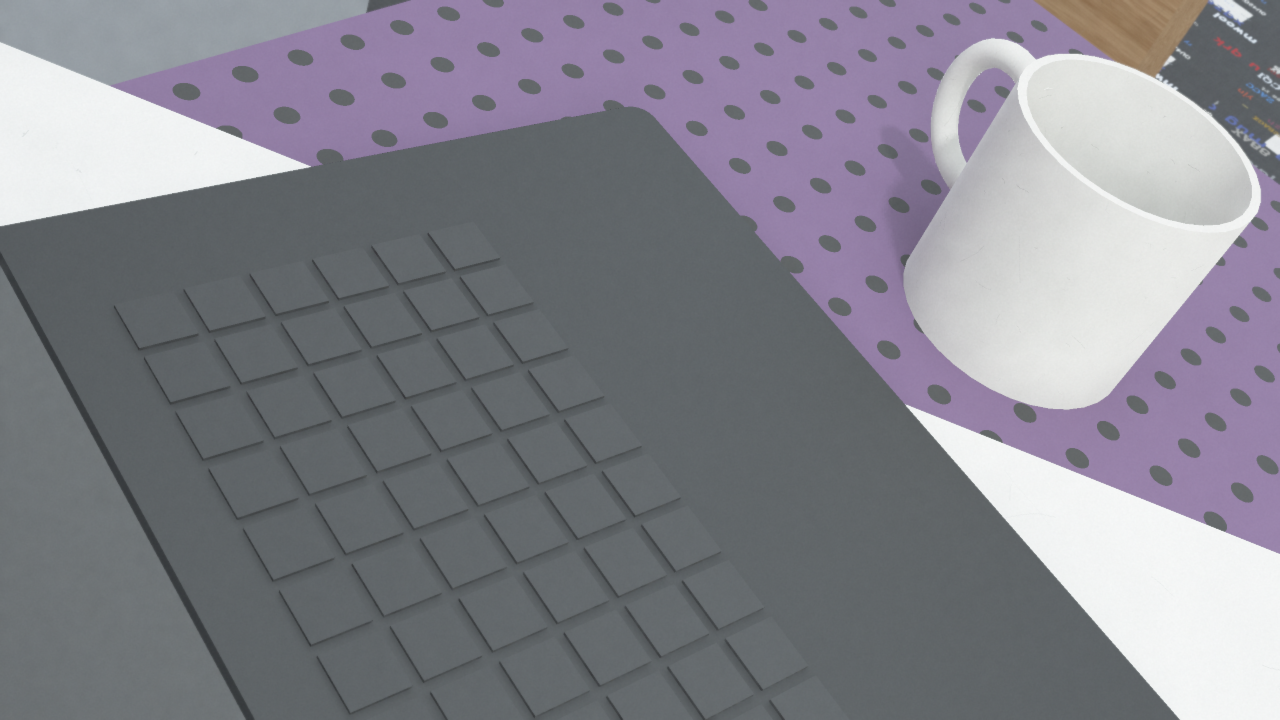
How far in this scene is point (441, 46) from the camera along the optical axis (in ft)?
1.731

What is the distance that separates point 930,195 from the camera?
561 mm

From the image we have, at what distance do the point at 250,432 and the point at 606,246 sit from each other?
137 mm

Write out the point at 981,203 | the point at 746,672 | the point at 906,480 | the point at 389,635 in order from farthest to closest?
the point at 981,203 > the point at 906,480 > the point at 746,672 > the point at 389,635

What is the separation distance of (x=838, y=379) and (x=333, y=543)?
0.559ft

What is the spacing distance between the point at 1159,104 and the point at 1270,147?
2090 millimetres

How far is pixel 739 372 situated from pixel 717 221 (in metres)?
0.067

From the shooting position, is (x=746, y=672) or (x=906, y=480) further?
(x=906, y=480)

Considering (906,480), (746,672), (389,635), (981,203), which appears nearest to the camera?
(389,635)

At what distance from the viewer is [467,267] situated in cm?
43.8

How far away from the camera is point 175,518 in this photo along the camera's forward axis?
0.350 metres

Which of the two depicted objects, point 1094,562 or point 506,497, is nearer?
point 506,497

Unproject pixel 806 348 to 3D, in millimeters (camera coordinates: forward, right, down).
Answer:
(461, 52, -4)

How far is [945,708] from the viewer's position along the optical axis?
15.12 inches

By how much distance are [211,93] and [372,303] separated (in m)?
0.109

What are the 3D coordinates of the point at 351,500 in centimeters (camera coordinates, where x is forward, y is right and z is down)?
(36.8, -7.1, 3.5)

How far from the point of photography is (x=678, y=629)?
1.224 feet

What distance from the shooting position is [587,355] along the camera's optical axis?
42.9cm

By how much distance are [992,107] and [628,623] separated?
33.6 cm

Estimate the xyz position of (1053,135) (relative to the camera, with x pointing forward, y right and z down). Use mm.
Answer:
(517, 143, -78)

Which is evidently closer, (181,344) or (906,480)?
(181,344)

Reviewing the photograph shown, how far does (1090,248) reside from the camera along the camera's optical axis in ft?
1.480

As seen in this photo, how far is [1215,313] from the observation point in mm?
568
